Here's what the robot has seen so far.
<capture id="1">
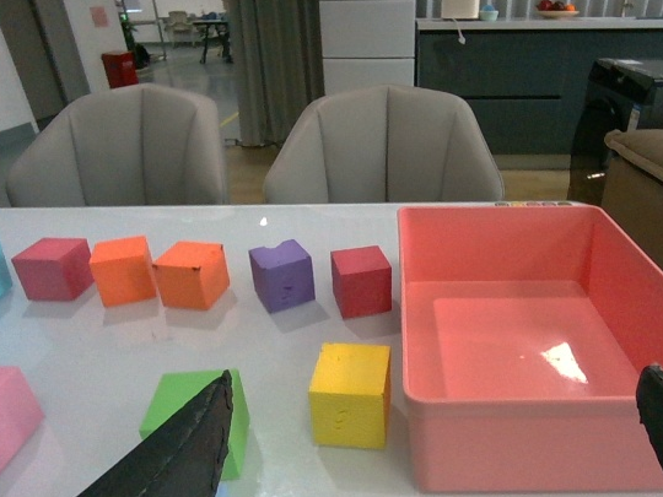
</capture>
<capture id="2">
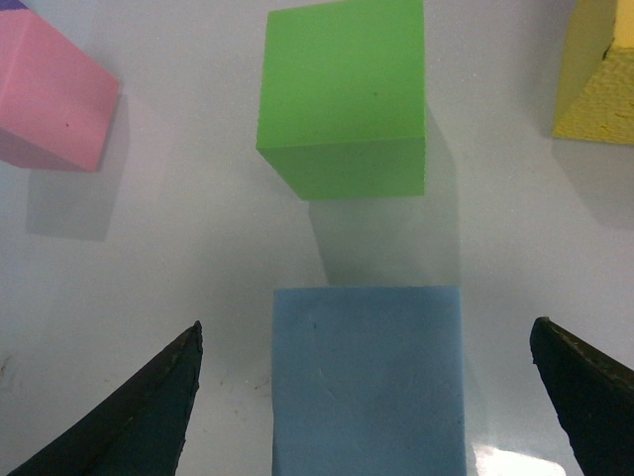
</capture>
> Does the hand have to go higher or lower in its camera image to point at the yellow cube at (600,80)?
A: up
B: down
A
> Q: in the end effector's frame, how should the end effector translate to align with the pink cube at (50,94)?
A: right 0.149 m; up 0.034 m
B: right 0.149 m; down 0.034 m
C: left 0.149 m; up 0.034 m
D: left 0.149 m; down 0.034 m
C
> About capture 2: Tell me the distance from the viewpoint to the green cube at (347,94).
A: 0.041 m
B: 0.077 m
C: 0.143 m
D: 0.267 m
C
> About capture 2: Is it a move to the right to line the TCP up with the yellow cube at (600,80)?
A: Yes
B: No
A
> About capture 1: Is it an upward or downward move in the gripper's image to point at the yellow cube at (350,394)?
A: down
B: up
A
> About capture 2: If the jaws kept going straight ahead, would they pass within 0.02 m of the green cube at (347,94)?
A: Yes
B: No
B
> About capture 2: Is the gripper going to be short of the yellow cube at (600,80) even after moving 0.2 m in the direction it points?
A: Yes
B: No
B
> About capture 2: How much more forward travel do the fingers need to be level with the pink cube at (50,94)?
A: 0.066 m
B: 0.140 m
B
